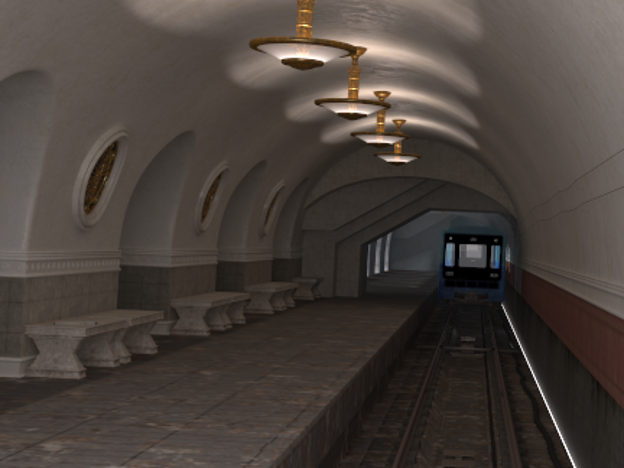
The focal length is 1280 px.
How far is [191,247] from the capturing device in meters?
20.3

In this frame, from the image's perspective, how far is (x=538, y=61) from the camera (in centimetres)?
1067

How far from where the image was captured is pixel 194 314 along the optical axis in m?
19.1

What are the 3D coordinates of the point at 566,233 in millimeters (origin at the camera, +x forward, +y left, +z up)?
(15563, -3131, 3)

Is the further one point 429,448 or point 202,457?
point 429,448

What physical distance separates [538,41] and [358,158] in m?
21.4

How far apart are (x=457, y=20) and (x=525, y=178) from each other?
909 centimetres

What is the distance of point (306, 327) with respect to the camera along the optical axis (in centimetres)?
2163

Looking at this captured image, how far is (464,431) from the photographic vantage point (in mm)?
18191

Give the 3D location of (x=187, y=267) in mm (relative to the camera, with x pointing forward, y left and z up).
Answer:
(20029, 1894, -511)

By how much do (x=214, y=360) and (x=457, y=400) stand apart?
24.1ft

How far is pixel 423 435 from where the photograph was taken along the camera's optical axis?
1686 centimetres

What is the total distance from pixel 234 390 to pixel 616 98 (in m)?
5.66

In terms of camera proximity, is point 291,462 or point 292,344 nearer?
point 291,462

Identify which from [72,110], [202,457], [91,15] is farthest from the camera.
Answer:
[72,110]

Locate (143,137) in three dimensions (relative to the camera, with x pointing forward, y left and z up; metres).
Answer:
(15.67, 2.01, 1.16)

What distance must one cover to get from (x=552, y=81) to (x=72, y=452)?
4.91 m

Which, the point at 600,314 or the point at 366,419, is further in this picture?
the point at 366,419

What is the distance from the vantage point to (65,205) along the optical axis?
13.9m

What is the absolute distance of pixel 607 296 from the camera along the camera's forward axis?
10942 millimetres

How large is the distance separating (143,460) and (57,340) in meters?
4.73

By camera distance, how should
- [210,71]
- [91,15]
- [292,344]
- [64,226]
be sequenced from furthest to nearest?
1. [292,344]
2. [210,71]
3. [64,226]
4. [91,15]

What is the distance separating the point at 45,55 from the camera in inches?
448
